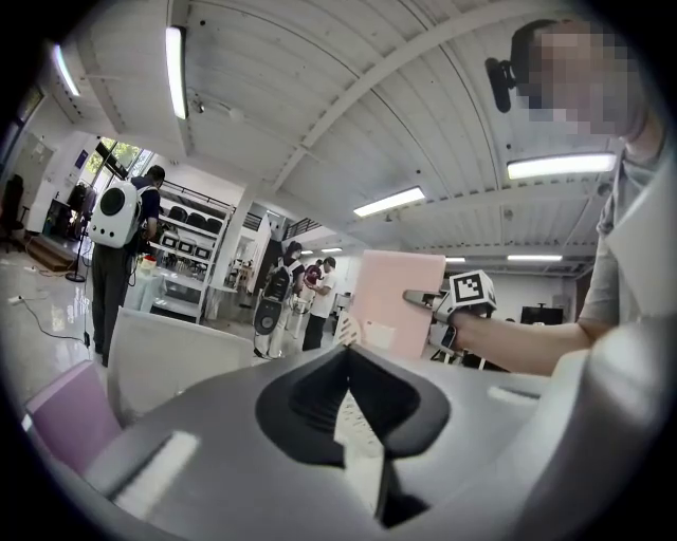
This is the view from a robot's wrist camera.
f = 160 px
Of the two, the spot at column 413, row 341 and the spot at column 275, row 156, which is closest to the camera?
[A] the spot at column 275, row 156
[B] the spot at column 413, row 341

B

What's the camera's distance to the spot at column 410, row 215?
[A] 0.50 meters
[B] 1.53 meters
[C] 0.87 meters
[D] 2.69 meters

D

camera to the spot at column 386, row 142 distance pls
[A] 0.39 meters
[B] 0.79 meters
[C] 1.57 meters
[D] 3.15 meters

C

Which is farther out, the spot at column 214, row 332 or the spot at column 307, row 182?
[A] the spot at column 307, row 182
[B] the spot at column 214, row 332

A

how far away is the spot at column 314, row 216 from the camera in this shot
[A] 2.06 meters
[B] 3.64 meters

B

